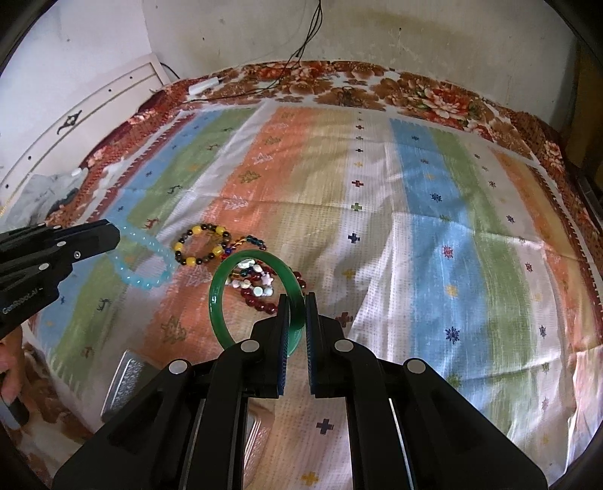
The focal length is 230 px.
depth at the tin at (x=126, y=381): 0.149 metres
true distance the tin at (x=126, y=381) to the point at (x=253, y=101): 0.783 metres
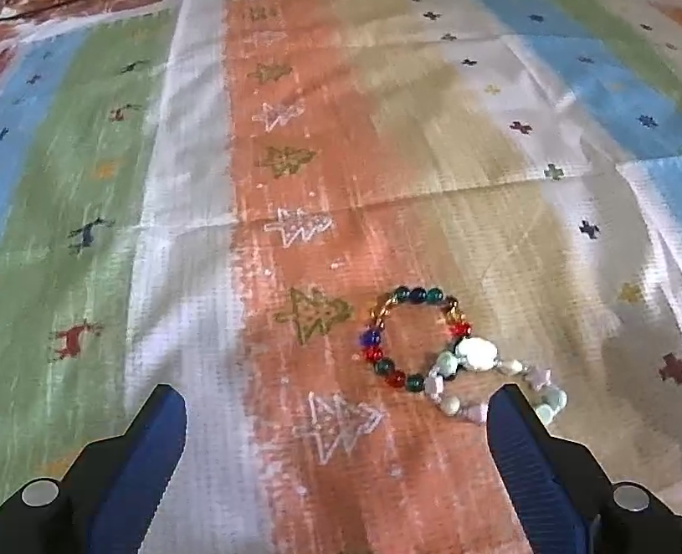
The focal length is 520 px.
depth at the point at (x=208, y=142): 0.388 metres
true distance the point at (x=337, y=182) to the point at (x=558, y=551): 0.307 metres
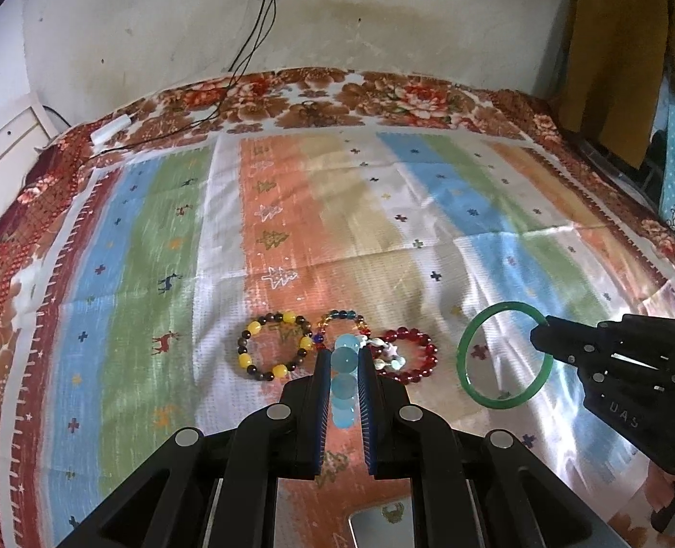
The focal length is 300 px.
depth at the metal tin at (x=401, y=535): 0.168 metres
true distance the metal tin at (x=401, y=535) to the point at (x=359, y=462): 0.080 metres
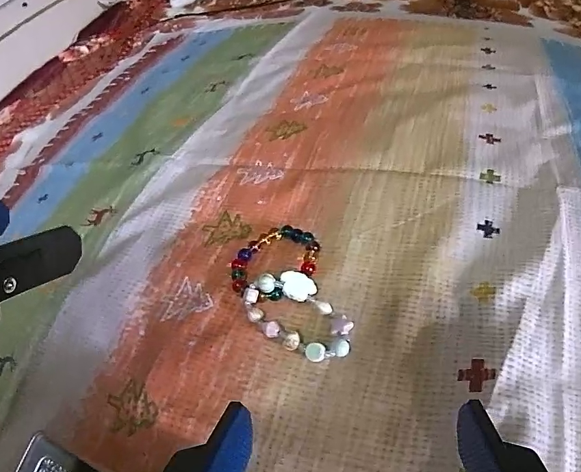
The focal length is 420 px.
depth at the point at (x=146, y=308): 0.283 metres
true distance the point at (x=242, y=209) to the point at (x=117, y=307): 0.123 metres
